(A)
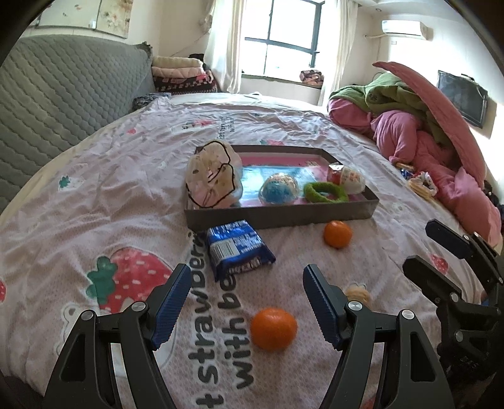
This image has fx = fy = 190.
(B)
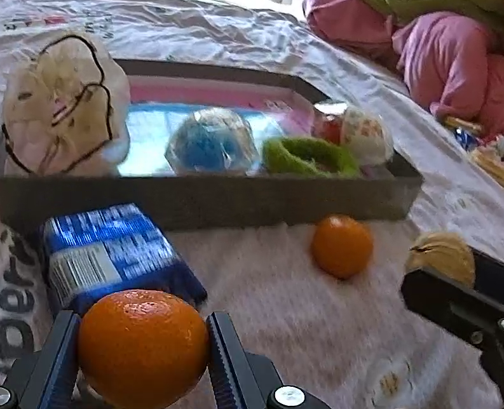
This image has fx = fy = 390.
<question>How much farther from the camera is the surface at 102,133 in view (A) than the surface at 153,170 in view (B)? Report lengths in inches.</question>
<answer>10.8 inches</answer>
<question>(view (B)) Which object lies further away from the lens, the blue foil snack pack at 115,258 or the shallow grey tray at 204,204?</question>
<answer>The shallow grey tray</answer>
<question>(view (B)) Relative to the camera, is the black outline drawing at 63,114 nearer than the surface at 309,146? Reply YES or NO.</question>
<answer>YES</answer>
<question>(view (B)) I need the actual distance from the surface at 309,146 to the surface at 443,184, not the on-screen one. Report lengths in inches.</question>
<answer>About 7.6 inches</answer>
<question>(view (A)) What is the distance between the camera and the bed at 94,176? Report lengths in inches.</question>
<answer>About 12.3 inches</answer>
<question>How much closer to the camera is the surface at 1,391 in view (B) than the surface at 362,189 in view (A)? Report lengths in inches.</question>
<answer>9.0 inches</answer>
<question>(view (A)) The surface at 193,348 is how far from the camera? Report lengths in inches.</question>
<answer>About 5.1 inches</answer>
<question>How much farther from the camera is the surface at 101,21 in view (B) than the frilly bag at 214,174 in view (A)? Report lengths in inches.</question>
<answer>11.5 inches</answer>
